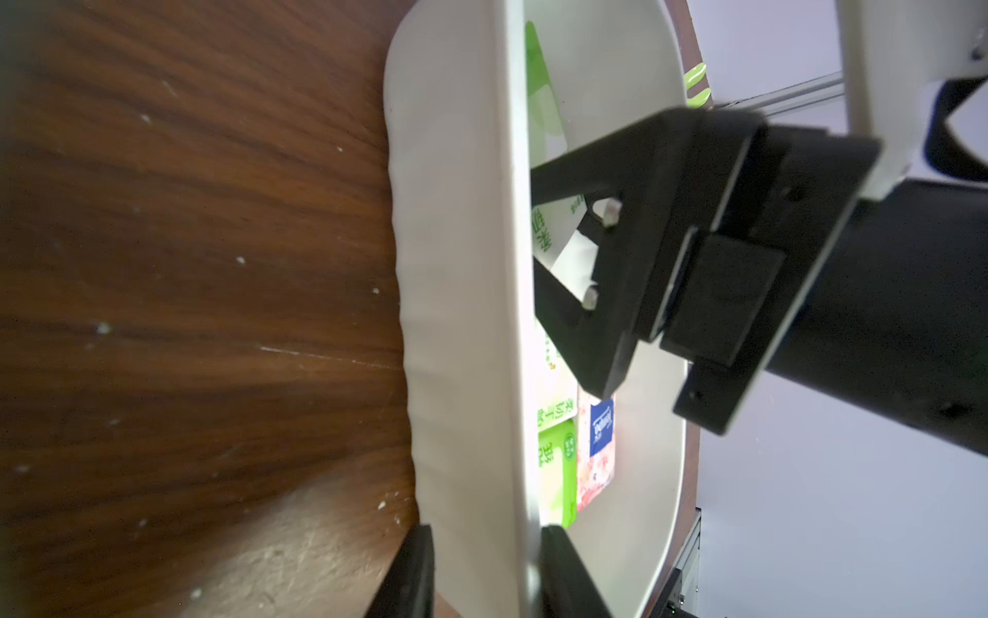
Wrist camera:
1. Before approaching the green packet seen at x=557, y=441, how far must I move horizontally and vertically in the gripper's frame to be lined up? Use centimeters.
3 centimeters right / 3 centimeters down
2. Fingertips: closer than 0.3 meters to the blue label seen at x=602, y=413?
yes
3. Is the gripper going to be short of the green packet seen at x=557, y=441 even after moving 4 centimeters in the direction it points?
yes
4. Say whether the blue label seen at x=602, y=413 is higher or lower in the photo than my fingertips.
higher
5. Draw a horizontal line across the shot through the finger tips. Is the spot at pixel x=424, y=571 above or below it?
below
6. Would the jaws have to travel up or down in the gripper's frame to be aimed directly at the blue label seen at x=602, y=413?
down
